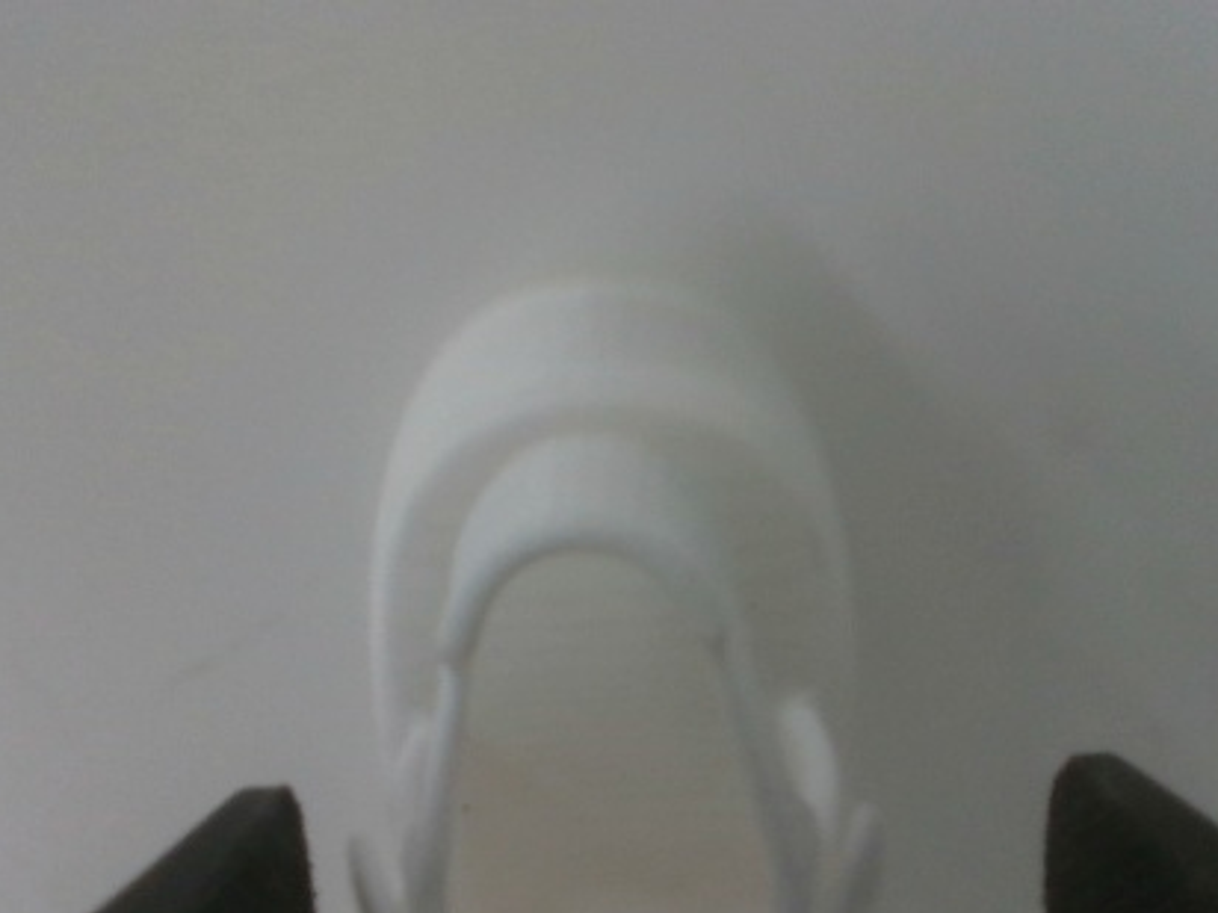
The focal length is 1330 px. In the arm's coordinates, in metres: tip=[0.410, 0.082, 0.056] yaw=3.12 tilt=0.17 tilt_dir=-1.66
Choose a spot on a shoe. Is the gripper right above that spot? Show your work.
Shoe: pixel (604, 710)
Going straight down, the gripper lands at: (687, 693)
Gap right in the picture ≈ -0.010 m
Gap up in the picture ≈ -0.002 m
Picture right, in the arm's axes = (cos(yaw), sin(yaw)) = (cos(3.12), sin(3.12)) = (-1.000, 0.022)
Picture up, in the arm's axes = (-sin(yaw), cos(yaw)) = (-0.022, -1.000)
Move = gap right × picture right + gap up × picture up = -0.010 × (-1.000, 0.022) + (-0.002) × (-0.022, -1.000) = (0.010, 0.002) m
Goal = tip + move = (0.410, 0.082) + (0.010, 0.002) = (0.420, 0.084) m
Length of the move = √(0.010² + 0.002²) = 0.010 m
Lined up (within 0.02 m)? 0.010 < 0.02, so yes
